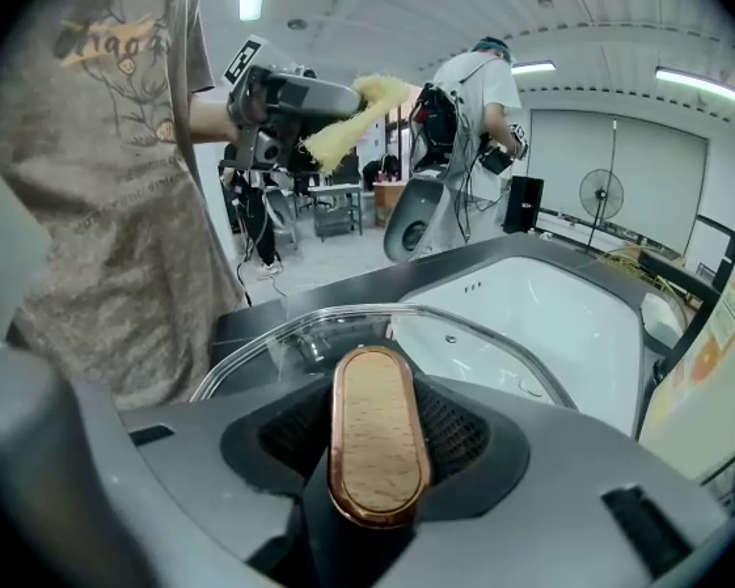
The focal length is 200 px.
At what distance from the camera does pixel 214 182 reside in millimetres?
2210

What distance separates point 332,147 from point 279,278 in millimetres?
2345

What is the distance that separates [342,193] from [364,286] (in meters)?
3.10

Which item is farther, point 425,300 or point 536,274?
point 536,274

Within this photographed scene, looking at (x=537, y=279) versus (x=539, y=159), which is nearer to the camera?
(x=537, y=279)

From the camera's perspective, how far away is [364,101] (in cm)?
11.8

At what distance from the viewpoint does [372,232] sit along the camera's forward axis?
333.2 centimetres

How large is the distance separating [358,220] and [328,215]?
0.57m

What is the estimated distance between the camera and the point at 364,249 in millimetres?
2743

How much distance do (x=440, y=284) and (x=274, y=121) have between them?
319 mm

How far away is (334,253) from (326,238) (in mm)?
650

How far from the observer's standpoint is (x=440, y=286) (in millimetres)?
305

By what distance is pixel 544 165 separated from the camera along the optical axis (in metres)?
2.55

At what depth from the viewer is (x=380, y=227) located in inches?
139.01

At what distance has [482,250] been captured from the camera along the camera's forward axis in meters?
0.41

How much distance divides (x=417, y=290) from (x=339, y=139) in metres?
0.23

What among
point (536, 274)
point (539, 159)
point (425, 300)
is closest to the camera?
point (425, 300)

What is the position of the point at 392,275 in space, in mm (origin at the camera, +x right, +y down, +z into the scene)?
(43, -31, 336)

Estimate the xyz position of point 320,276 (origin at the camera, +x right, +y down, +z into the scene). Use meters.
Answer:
(-0.538, -0.191, 2.216)

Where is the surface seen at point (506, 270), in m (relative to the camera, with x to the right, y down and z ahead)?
(0.283, -0.045, 0.349)

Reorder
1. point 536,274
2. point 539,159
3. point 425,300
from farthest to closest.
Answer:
point 539,159, point 536,274, point 425,300

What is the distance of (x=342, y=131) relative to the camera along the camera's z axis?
0.405ft
